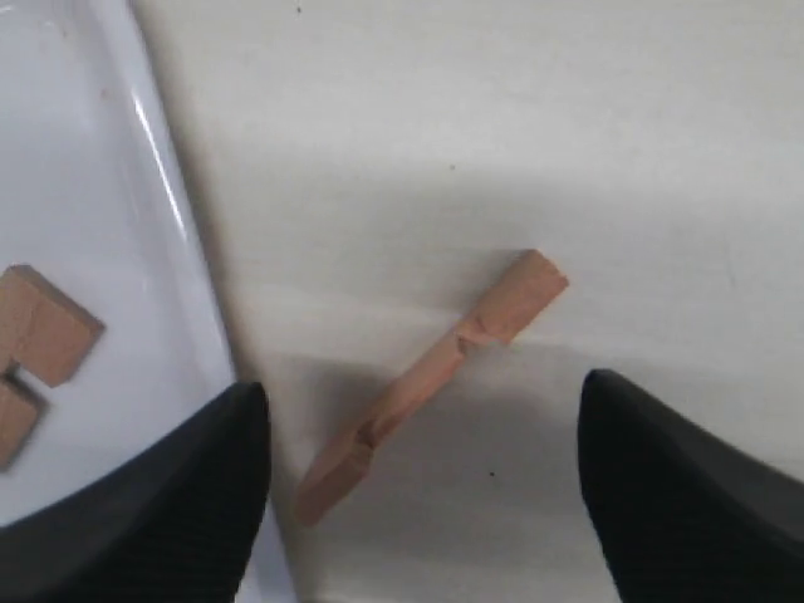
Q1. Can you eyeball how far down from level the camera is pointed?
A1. Approximately 80 deg

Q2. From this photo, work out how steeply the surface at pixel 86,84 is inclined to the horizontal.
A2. Approximately 5 deg

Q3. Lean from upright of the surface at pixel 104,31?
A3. Approximately 59 deg

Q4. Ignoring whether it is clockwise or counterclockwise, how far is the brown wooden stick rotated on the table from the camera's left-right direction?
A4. Approximately 45 deg

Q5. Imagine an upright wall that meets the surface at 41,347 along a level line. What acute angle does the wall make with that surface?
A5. Approximately 89 deg

